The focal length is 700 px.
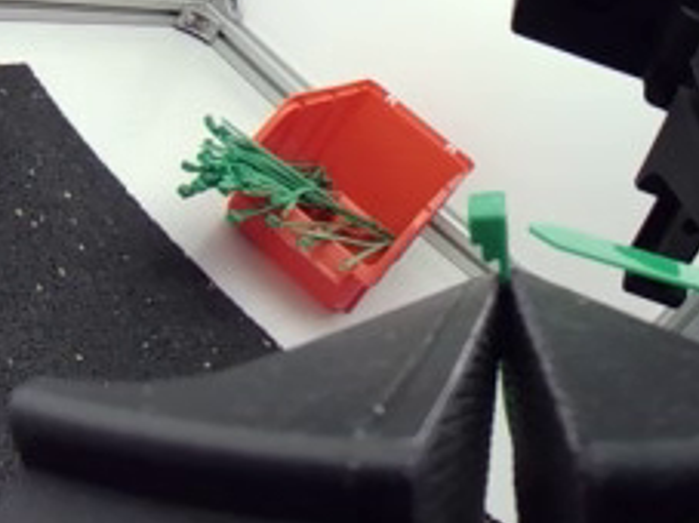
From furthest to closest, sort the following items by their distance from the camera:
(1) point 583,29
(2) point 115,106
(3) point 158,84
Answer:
1. (3) point 158,84
2. (2) point 115,106
3. (1) point 583,29

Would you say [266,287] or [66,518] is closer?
[66,518]

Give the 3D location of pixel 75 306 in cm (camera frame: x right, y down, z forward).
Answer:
(-16.5, 3.3, 40.1)

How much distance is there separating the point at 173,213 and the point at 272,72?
34.5cm

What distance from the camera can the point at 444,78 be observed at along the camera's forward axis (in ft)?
2.554

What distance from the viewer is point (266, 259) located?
57.9 cm

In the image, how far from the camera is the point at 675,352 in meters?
0.062

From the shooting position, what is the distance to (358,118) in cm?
71.1

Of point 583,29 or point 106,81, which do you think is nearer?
point 583,29

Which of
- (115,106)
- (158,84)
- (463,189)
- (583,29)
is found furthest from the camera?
(463,189)

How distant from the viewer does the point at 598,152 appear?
28.89 inches

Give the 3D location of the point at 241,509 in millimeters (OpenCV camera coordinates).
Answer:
(-8, 17, 46)

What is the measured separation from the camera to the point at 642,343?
6.7 cm

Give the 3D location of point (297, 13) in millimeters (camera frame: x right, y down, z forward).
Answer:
(-72, -302, 829)

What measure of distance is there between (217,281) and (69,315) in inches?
5.75

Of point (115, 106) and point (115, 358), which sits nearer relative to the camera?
point (115, 358)

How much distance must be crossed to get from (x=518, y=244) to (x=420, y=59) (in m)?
0.245

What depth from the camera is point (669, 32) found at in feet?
0.535

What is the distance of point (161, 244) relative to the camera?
0.492m

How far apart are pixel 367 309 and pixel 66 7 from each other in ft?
1.392

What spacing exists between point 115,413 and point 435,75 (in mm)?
777

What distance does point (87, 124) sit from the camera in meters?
0.556

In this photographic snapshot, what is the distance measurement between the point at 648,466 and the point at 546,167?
0.761 meters
